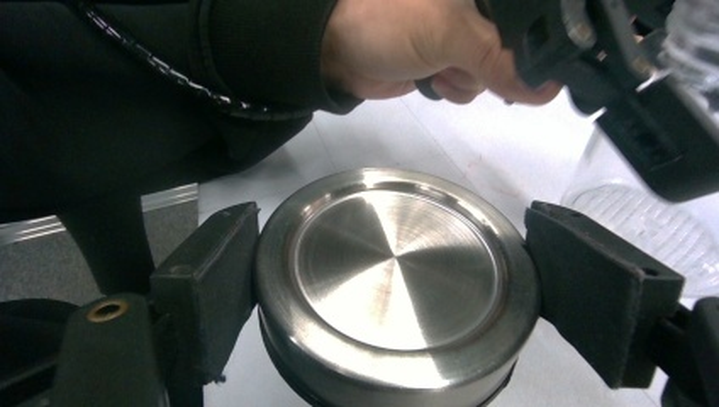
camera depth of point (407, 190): 104 mm
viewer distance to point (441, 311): 79 mm
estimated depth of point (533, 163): 299 mm
